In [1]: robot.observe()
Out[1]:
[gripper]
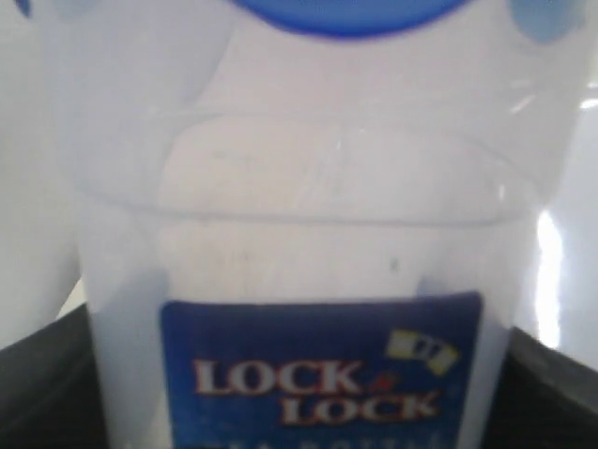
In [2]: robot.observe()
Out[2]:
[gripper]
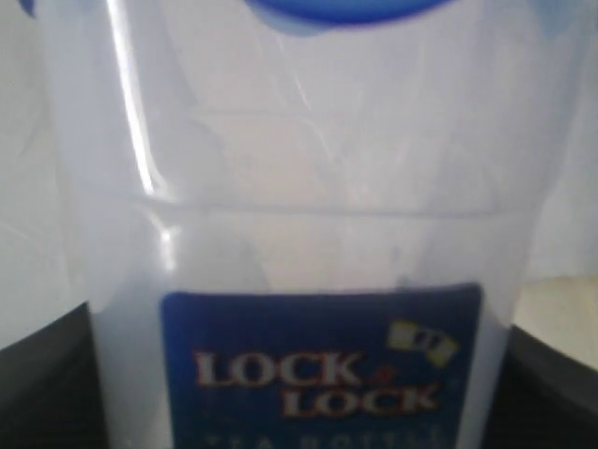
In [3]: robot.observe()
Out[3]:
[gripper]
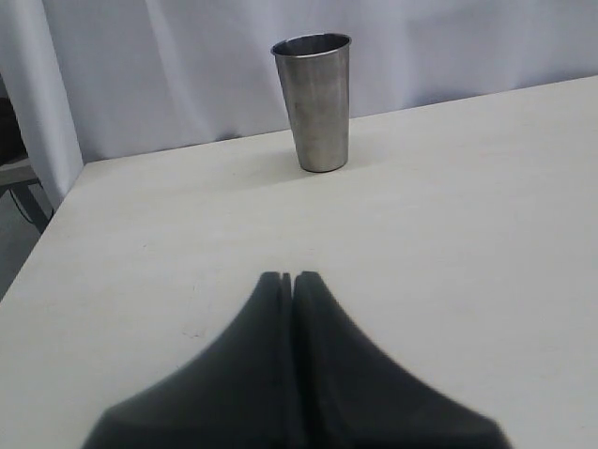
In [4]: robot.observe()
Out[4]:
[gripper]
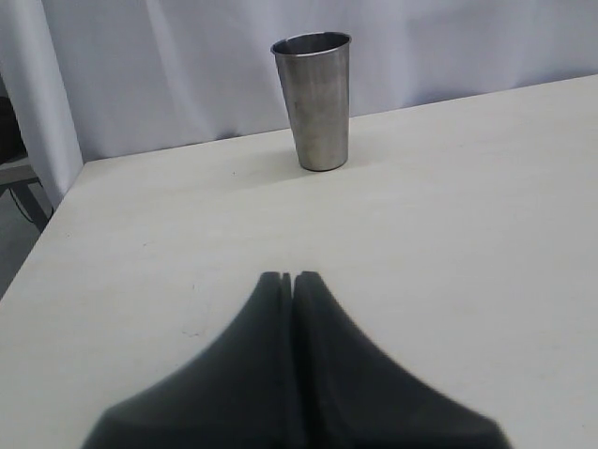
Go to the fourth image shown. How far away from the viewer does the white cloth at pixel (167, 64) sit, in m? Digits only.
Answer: 0.61
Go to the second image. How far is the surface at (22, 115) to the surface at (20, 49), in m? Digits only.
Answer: 0.06
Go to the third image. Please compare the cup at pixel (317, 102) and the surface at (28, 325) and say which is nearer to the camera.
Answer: surface at (28, 325)
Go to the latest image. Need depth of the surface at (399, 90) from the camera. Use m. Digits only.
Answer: 0.67
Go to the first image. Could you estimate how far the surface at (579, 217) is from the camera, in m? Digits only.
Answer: 0.23
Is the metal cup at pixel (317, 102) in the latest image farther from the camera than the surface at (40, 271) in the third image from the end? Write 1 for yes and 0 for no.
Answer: 1
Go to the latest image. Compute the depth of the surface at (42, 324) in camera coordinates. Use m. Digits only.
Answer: 0.40
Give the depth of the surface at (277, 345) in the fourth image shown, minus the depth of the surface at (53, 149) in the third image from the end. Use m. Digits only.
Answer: -0.33
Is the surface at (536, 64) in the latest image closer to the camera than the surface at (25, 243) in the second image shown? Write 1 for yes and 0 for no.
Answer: 0
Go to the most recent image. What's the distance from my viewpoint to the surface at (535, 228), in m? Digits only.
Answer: 0.41
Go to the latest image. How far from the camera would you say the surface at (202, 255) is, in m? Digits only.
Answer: 0.45
